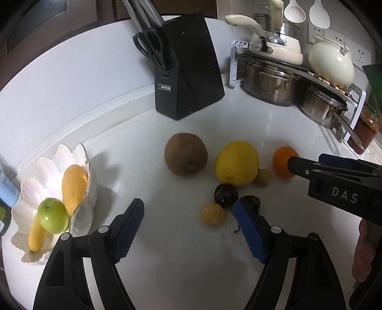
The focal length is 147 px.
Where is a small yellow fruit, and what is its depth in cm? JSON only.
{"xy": [212, 214], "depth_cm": 14.1}
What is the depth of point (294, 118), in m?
0.305
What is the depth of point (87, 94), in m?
0.240
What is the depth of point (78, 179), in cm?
15.0
